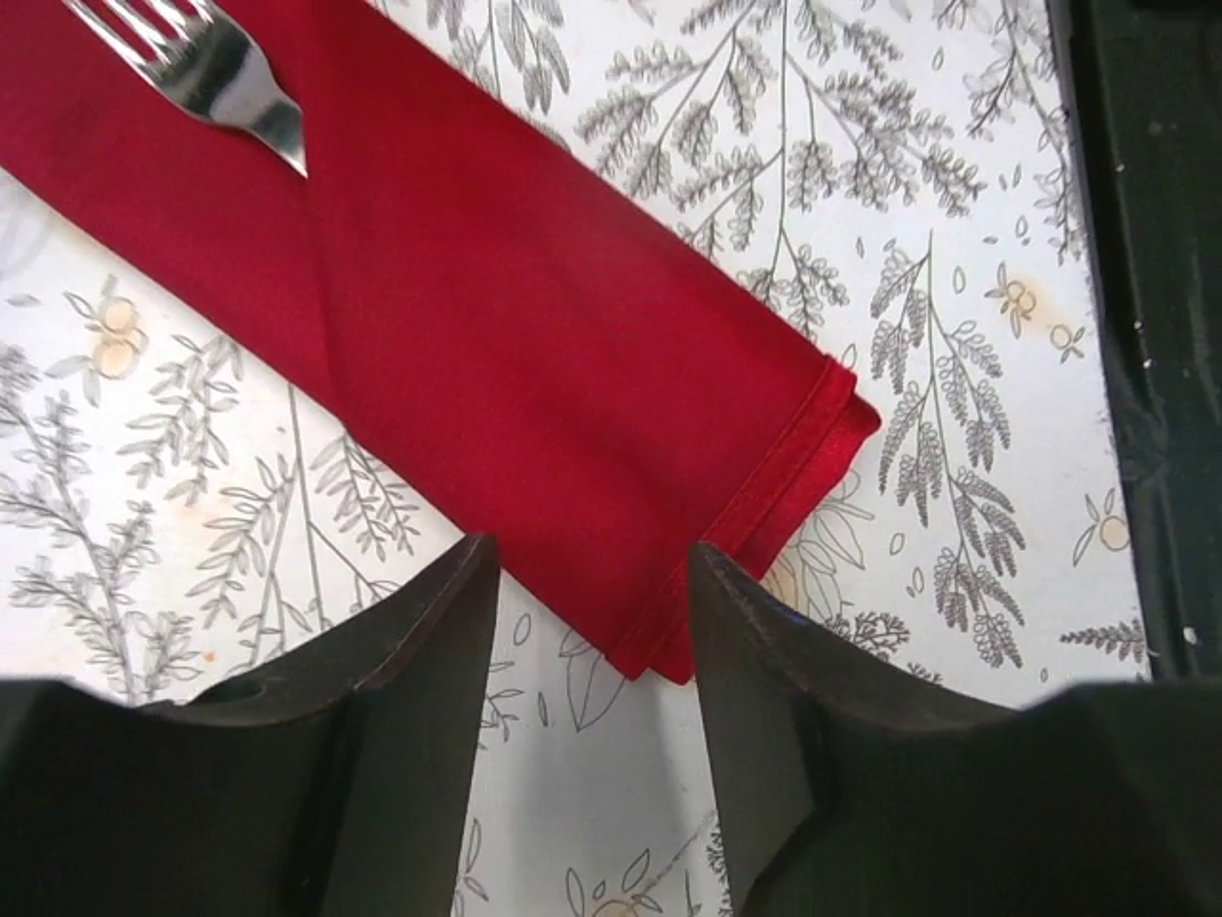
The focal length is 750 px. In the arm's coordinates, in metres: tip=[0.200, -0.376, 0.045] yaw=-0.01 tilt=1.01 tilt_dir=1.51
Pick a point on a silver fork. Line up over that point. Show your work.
Silver fork: at (210, 67)
Going straight down, the gripper lands at: (585, 556)
Offset right in the picture ≈ -0.089 m
Offset up in the picture ≈ 0.112 m
Picture right, in the arm's axes = (cos(yaw), sin(yaw)) = (cos(-0.01), sin(-0.01)) = (1.000, -0.010)
Picture up, in the arm's axes = (-sin(yaw), cos(yaw)) = (0.010, 1.000)
Move = offset right · picture right + offset up · picture up = -0.089 · (1.000, -0.010) + 0.112 · (0.010, 1.000) = (-0.088, 0.113) m
New position = tip + move = (0.200, -0.376) + (-0.088, 0.113) = (0.112, -0.263) m
Length of the move = √((-0.088)² + 0.113²) = 0.143 m
Lined up before the move (within 0.02 m)? 0.143 ≥ 0.02, so no
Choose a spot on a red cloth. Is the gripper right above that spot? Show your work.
Red cloth: at (527, 348)
Going straight down, the gripper lands at: (585, 556)
Offset right in the picture ≈ -0.013 m
Offset up in the picture ≈ 0.045 m
Picture right, in the arm's axes = (cos(yaw), sin(yaw)) = (cos(-0.01), sin(-0.01)) = (1.000, -0.010)
Picture up, in the arm's axes = (-sin(yaw), cos(yaw)) = (0.010, 1.000)
Move = offset right · picture right + offset up · picture up = -0.013 · (1.000, -0.010) + 0.045 · (0.010, 1.000) = (-0.013, 0.045) m
New position = tip + move = (0.200, -0.376) + (-0.013, 0.045) = (0.187, -0.331) m
Length of the move = √((-0.013)² + 0.045²) = 0.047 m
Lined up (within 0.02 m)? 0.047 ≥ 0.02, so no
